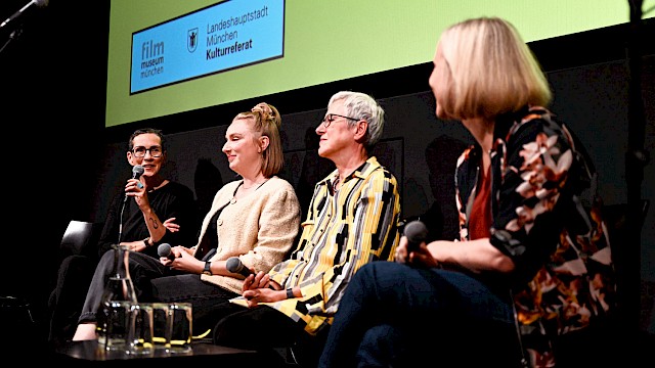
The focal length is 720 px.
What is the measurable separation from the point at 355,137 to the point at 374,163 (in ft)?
0.50

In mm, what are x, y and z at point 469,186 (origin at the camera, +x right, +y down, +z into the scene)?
(388, 7, 1979)

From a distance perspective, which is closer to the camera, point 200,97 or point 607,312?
point 607,312

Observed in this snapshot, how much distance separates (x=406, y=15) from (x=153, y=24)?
2.05 m

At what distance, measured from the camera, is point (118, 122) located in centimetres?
468

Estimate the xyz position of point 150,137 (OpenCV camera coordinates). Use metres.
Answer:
(-0.94, -0.25, 3.87)

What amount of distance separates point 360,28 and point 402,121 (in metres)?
0.46

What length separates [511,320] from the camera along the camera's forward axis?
1.62 meters

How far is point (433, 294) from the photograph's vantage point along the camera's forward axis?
1.60 metres

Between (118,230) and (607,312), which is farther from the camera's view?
(118,230)

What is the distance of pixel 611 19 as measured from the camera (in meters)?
2.34

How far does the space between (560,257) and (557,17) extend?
116cm

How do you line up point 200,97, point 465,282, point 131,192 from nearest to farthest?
point 465,282
point 131,192
point 200,97

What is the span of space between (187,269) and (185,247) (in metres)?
0.49

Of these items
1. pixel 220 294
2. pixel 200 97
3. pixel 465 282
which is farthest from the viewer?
pixel 200 97

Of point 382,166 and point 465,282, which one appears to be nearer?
point 465,282

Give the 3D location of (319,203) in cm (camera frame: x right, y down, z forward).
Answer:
(-3, 8, 278)

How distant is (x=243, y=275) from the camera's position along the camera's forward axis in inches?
110

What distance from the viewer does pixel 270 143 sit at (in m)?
3.14

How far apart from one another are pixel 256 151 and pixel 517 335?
1745 millimetres

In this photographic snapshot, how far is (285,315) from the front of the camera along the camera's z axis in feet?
7.66

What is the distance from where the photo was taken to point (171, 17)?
4289 millimetres

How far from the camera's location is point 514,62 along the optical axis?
1.79 m
